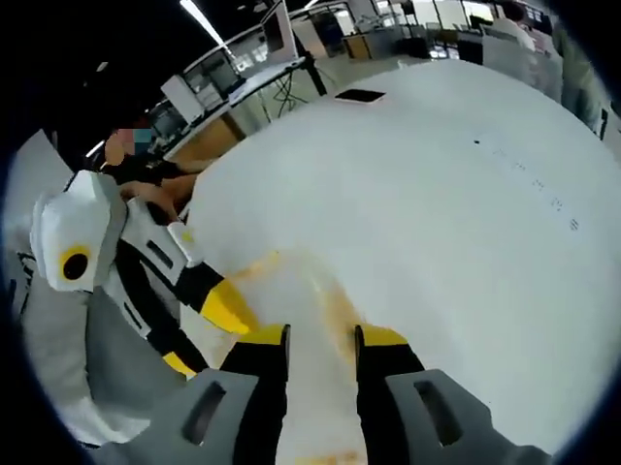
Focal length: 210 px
The additional distance from the camera to the spot at pixel (257, 79), beyond the spot at pixel (156, 223), is 42 centimeters.
The depth of the spot at pixel (356, 108) minus the depth of the spot at pixel (477, 124) comes out to 16 centimeters.
Looking through the camera, the spot at pixel (344, 297) is about 20 centimeters away.
Going straight from the spot at pixel (257, 79) to the spot at pixel (477, 124) covers 65 centimeters.
